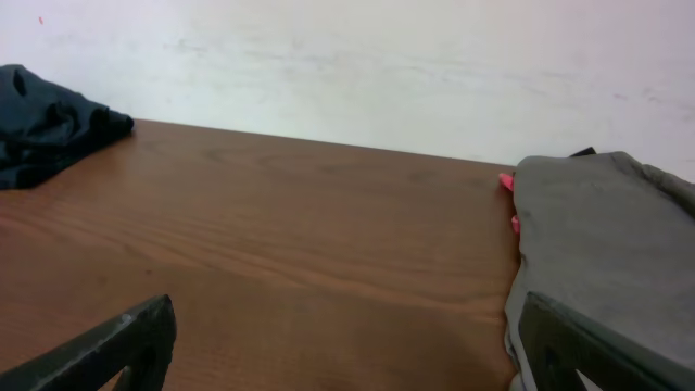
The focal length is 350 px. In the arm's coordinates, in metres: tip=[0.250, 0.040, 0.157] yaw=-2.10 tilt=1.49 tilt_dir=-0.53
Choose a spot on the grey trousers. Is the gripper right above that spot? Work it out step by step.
Grey trousers: at (608, 250)
Where the gripper would land: below the picture
Error right in the picture ≈ 0.271 m
Error up in the picture ≈ 0.218 m
Picture right, in the arm's axes = (cos(yaw), sin(yaw)) = (cos(-2.10), sin(-2.10)) = (-0.505, -0.863)
Picture up, in the arm's axes = (-sin(yaw), cos(yaw)) = (0.863, -0.505)
Move = error right * picture right + error up * picture up = 0.271 * (-0.505, -0.863) + 0.218 * (0.863, -0.505) = (0.051, -0.344) m
Target = tip + move = (0.250, 0.040) + (0.051, -0.344) = (0.301, -0.304) m
Length of the move = sqrt(0.051^2 + (-0.344)^2) = 0.348 m
Lined up (within 0.02 m)? 0.348 >= 0.02, so no
